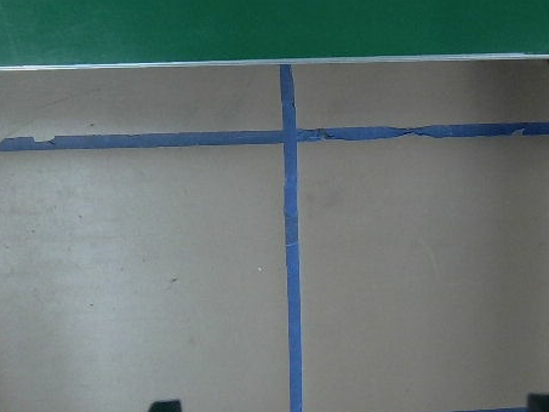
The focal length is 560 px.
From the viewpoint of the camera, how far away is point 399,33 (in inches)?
13.73

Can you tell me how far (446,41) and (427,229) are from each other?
0.516 ft

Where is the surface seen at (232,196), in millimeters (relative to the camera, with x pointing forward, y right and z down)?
(442, -33, -7)

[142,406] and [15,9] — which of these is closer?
[15,9]

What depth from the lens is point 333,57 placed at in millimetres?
351

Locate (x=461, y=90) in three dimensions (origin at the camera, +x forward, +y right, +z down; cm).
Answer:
(42.7, 14.5, -9.0)

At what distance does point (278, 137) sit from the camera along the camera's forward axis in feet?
1.424

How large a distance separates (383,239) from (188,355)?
185mm

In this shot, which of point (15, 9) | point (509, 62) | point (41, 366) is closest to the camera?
point (15, 9)

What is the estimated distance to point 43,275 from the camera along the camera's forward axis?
1.486ft

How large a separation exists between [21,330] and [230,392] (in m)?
0.175

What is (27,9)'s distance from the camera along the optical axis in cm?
34.8

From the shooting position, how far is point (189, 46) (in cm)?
35.1

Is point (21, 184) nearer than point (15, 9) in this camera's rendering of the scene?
No

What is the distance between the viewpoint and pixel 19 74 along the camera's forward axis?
16.82 inches

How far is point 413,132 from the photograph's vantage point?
43.3 cm

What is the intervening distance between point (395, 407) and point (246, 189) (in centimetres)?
22.5

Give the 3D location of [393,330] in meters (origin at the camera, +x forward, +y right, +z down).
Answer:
(0.460, 0.099, 0.103)

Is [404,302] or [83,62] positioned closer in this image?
[83,62]

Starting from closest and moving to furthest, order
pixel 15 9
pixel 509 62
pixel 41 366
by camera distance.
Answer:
pixel 15 9
pixel 509 62
pixel 41 366

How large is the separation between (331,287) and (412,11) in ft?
0.724

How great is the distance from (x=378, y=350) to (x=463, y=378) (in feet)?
0.257

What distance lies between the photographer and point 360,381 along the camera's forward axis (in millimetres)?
467
